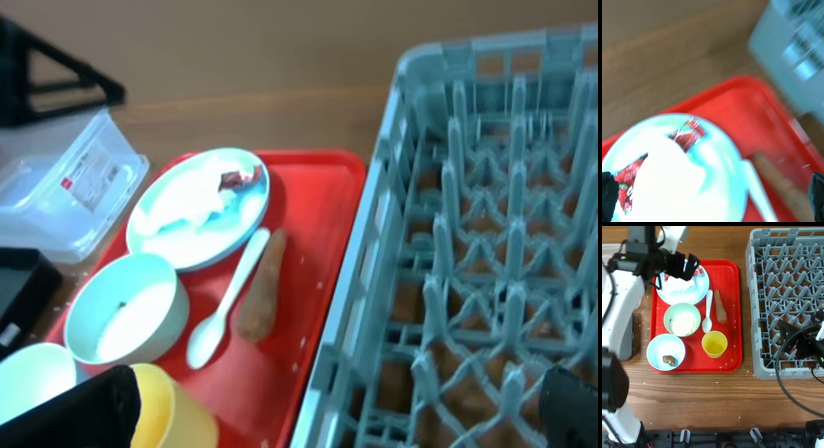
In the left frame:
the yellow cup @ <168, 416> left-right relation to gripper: left
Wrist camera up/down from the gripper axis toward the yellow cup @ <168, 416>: down
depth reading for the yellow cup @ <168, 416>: 0.287 meters
